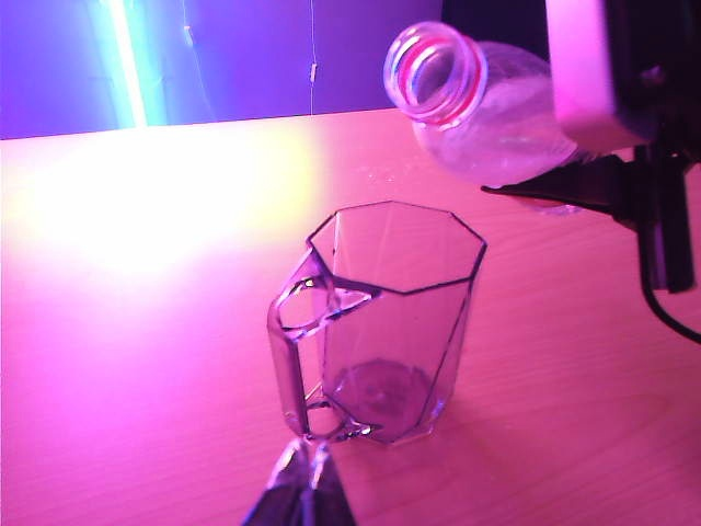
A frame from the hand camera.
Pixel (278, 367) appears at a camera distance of 21cm.
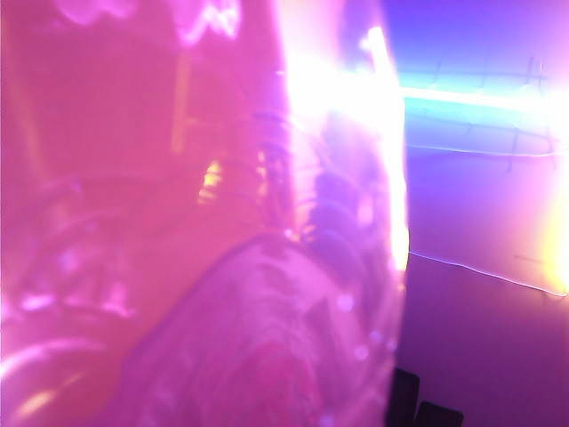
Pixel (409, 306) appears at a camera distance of 166cm.
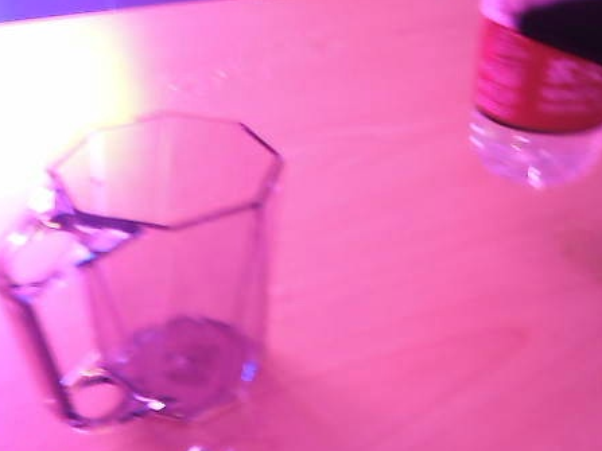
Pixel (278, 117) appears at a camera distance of 48cm.
